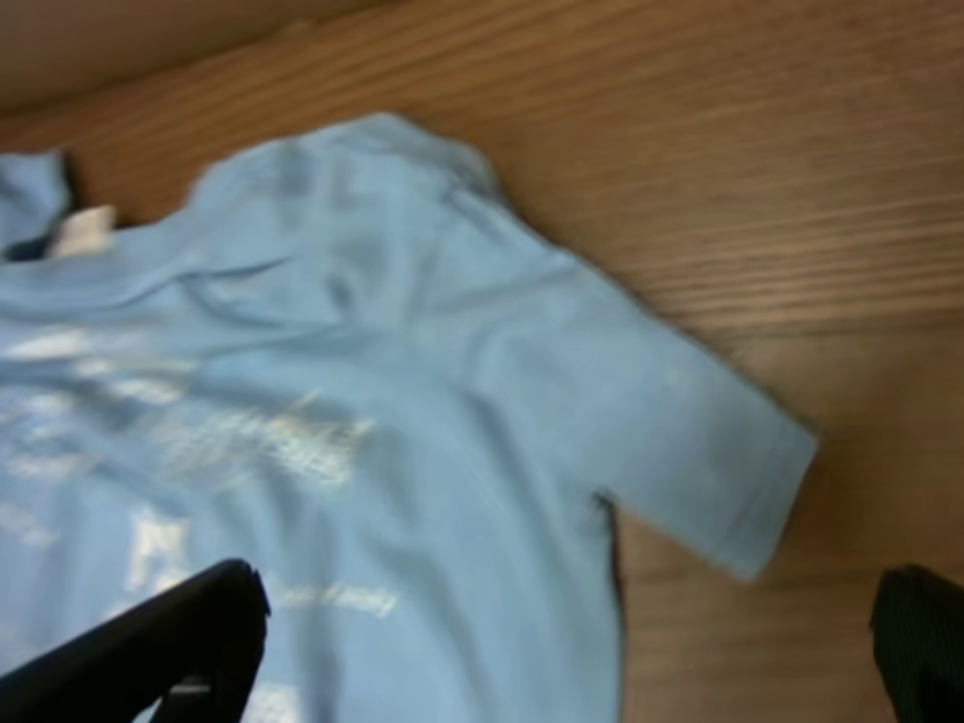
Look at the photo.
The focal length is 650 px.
Answer right or left: where is the white tag at pixel (85, 239) relative to the light blue T-shirt at pixel (330, 388) in the photo?

Left

To land on the white tag at pixel (85, 239), should the light blue T-shirt at pixel (330, 388) move up or down on screen?

Up

